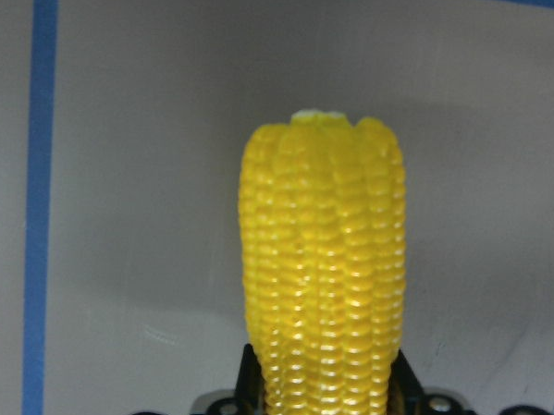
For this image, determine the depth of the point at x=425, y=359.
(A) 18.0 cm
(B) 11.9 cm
A
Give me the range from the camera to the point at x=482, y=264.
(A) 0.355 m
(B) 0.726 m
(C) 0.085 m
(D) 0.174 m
D
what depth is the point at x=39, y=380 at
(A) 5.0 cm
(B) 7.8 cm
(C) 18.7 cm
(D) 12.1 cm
C
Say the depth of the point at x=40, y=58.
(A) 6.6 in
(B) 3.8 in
A
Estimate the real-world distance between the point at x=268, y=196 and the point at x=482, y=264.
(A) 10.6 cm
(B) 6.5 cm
A
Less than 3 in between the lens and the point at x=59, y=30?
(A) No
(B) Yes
A
